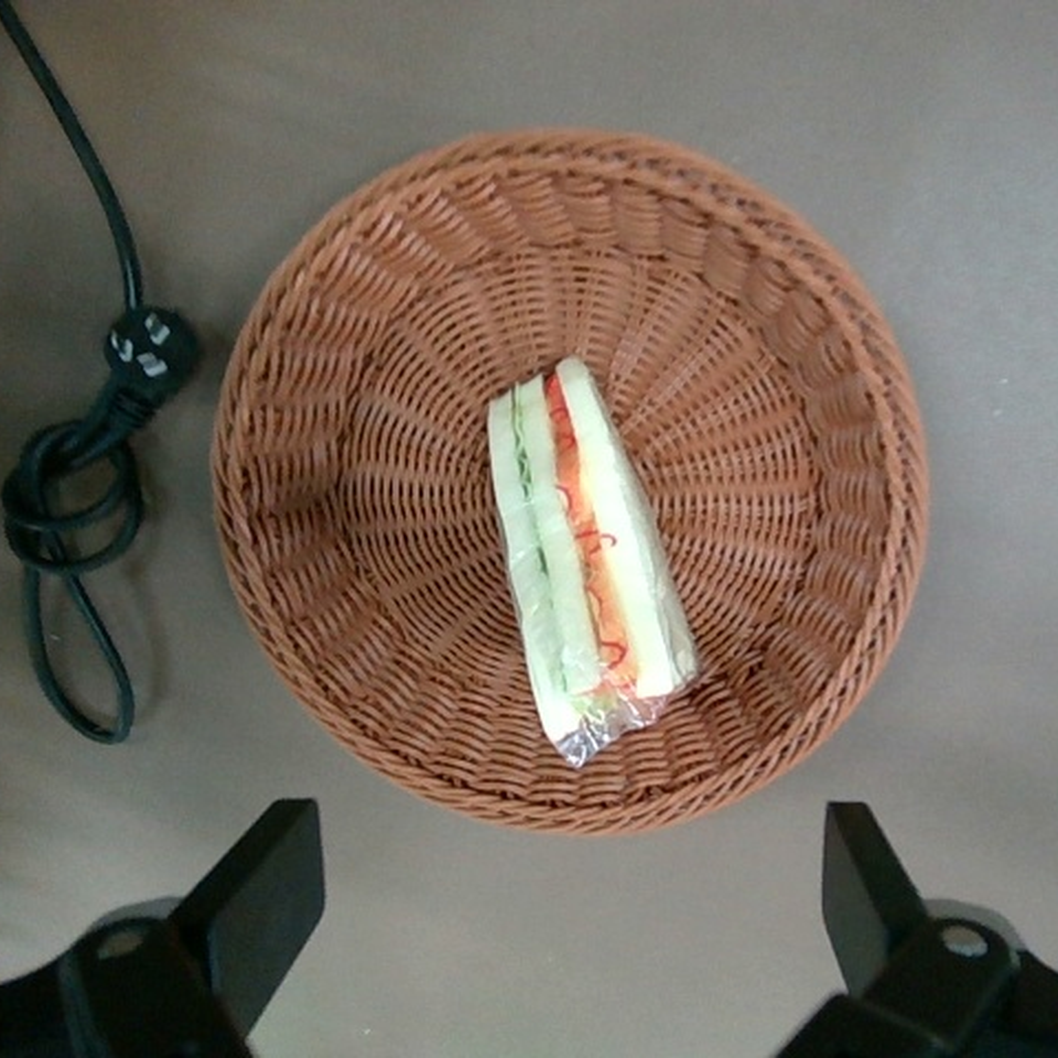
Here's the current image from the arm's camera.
3D distance between the basket at column 814, row 397 and the plug at column 150, row 353 = 281 millimeters
larger camera distance the sandwich or the basket = The basket
the plug range from camera = 359 millimeters
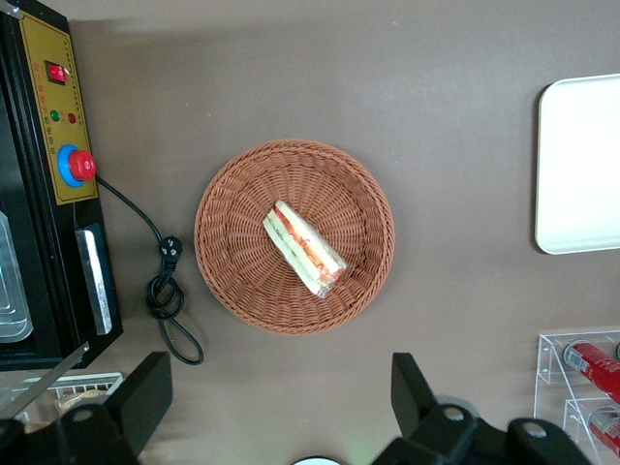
3D distance between the cream tray at column 581, row 165 and the sandwich at column 303, row 249 = 452 millimeters
larger camera distance the sandwich or the reddish-brown woven basket = The reddish-brown woven basket
the cream tray range from camera = 577 millimeters
